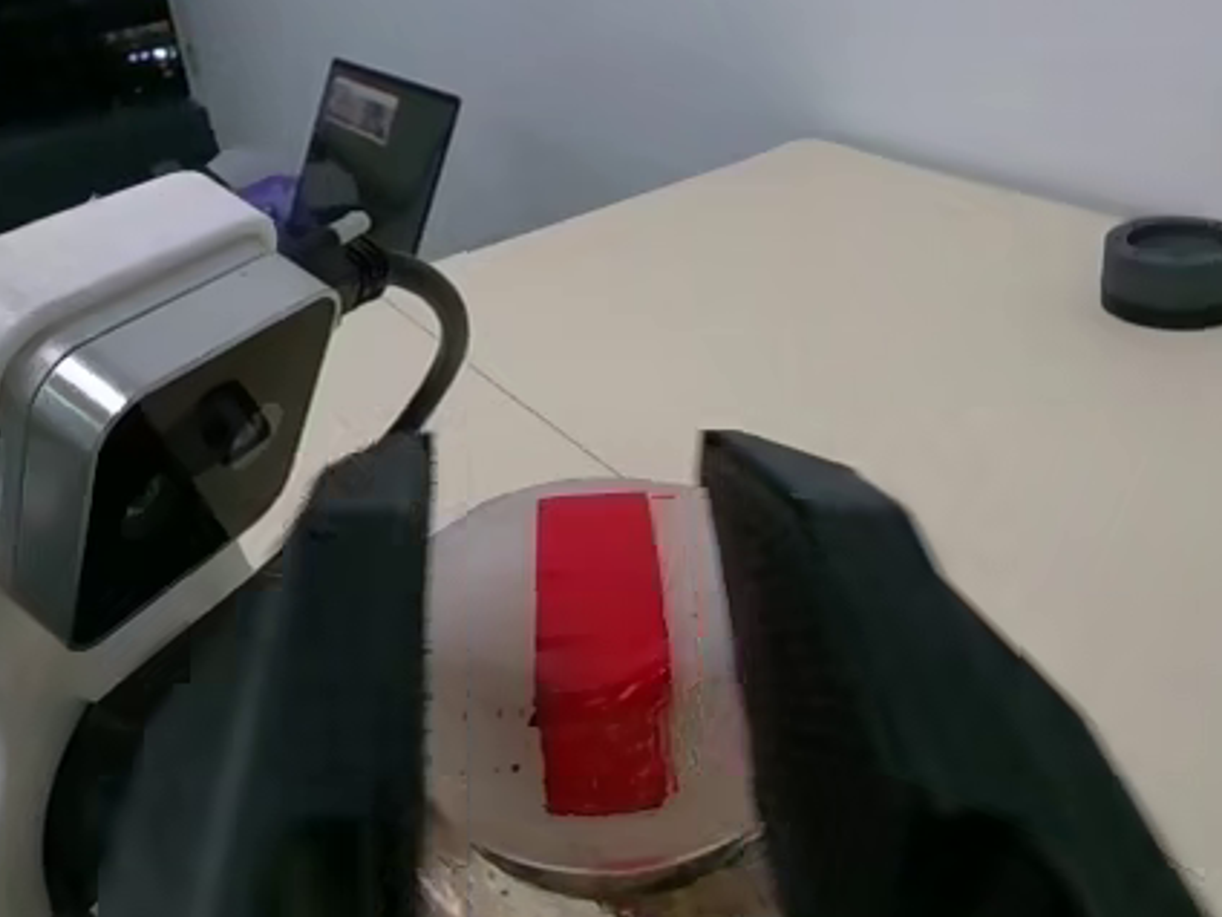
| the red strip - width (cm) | 1.3 |
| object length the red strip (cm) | 3.3 |
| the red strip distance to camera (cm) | 11.1 |
